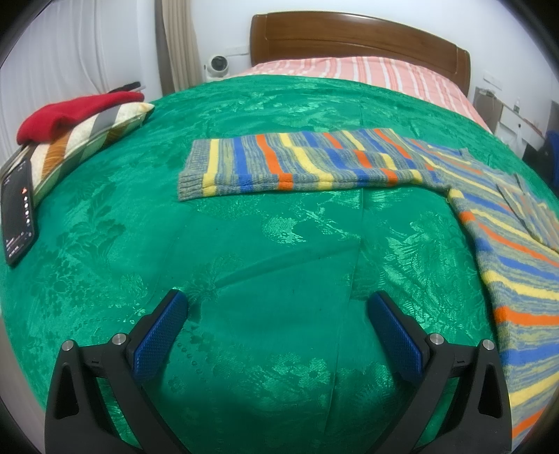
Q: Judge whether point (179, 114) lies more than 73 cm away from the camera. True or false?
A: false
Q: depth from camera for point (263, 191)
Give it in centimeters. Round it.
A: 15 cm
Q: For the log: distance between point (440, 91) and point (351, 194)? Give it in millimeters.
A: 1452 mm
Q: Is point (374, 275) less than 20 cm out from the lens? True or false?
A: true
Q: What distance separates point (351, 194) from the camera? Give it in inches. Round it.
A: 6 in
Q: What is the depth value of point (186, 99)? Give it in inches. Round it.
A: 18 in
